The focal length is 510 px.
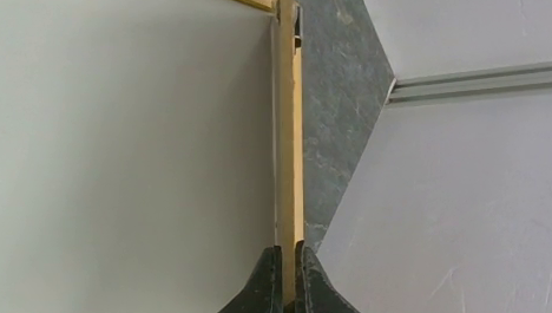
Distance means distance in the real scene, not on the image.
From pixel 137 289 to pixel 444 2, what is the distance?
1.663 ft

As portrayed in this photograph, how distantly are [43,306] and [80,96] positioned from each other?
14.1 cm

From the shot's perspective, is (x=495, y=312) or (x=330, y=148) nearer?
(x=495, y=312)

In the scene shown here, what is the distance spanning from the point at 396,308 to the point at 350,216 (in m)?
0.154

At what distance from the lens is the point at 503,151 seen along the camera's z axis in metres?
0.598

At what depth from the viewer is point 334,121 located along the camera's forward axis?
60.5 centimetres

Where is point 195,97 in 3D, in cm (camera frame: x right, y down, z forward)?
(-6.7, -4.8, 43.5)

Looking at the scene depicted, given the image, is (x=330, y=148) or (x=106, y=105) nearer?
(x=106, y=105)

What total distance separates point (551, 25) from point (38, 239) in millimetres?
596

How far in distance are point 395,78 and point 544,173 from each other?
0.283 meters

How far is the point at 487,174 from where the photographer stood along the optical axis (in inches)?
23.00

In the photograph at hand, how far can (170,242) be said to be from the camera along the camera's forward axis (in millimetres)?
407

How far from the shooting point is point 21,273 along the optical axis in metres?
0.316

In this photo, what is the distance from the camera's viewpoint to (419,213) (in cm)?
59.0

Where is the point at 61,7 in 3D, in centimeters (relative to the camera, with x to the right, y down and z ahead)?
(-14.0, -9.6, 34.7)

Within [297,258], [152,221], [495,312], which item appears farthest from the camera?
[495,312]

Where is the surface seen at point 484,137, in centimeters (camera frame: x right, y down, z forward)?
(26.1, -2.3, 63.0)

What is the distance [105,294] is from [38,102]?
0.138 m

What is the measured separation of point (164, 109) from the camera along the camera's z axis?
1.344ft

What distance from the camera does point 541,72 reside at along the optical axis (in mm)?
642

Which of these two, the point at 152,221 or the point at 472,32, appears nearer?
the point at 152,221

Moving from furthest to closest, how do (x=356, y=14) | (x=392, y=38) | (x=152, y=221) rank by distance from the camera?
(x=392, y=38), (x=356, y=14), (x=152, y=221)

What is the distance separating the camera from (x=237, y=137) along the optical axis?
472 mm
